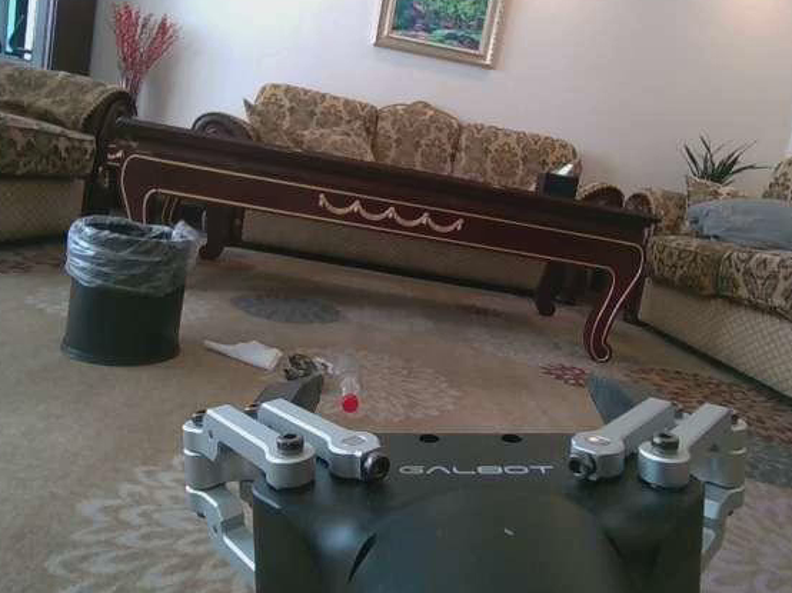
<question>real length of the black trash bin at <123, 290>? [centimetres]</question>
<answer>Around 31.1 cm long.</answer>
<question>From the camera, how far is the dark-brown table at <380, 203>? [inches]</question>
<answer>Roughly 68.7 in from the viewpoint.</answer>
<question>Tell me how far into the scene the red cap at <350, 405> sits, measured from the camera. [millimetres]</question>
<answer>I'd say 1045 mm.</answer>
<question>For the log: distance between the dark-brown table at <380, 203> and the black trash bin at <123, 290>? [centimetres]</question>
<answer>They're about 83.0 cm apart.</answer>
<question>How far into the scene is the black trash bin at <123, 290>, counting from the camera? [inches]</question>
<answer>It's roughly 42.7 in from the lens.</answer>
